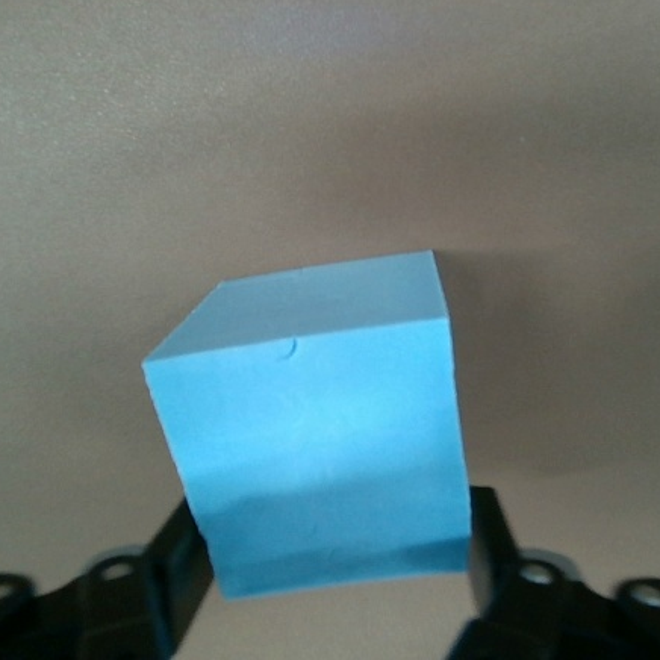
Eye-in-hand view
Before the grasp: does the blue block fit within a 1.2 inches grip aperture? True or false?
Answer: false
